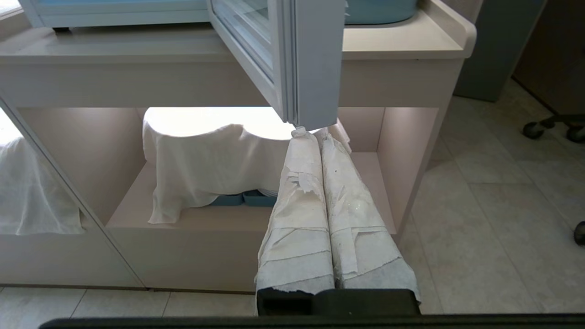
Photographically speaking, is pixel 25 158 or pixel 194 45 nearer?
pixel 194 45

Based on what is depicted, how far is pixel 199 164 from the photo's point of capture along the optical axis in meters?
0.782

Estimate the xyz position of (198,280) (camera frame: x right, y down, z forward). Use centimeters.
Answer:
(-33.3, 40.4, 103.1)

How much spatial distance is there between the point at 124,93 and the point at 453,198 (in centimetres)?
139.0

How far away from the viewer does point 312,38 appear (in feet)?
0.713

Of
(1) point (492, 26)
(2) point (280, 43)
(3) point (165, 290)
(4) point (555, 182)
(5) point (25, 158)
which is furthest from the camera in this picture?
(1) point (492, 26)

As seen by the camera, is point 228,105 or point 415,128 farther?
point 415,128

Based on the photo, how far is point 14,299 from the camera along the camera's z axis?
1105 mm

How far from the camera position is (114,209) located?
0.875 meters

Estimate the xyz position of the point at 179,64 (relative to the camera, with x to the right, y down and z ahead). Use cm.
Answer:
(-19.1, -17.0, 49.5)

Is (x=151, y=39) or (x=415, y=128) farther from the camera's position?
(x=415, y=128)

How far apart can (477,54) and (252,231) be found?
6.109 feet

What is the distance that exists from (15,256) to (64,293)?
0.785 feet

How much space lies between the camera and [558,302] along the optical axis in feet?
3.445

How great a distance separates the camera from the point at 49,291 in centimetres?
112.1

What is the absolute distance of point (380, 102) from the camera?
20.94 inches

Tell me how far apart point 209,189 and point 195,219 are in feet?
0.331

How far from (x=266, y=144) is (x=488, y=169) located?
1.321 m

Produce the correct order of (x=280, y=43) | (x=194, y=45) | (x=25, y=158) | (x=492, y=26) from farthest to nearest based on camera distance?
(x=492, y=26)
(x=25, y=158)
(x=194, y=45)
(x=280, y=43)

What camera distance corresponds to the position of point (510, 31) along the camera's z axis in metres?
1.804

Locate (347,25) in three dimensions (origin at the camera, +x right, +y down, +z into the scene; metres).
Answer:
(0.103, -0.264, 0.557)

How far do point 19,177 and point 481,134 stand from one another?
2.056m

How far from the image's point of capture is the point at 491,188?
4.668ft
